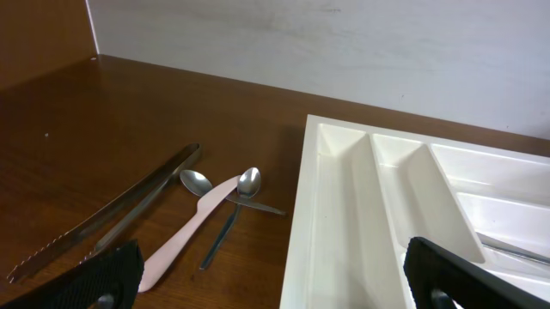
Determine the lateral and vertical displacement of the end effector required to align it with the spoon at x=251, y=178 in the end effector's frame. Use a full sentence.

The alignment correction needed for the spoon at x=251, y=178 in the gripper's own frame is 2.9 cm to the left and 9.8 cm down.

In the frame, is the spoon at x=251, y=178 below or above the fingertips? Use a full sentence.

The spoon at x=251, y=178 appears above the fingertips in the frame.

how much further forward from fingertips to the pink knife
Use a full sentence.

The fingertips would draw even with the pink knife after a forward move of 11.1 cm.

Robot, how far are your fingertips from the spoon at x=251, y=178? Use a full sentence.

The spoon at x=251, y=178 sits 23.6 cm from the gripper's fingertips.

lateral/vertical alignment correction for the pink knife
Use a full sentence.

Centering the claw on the pink knife means moving it 10.6 cm to the left and 12.5 cm down.

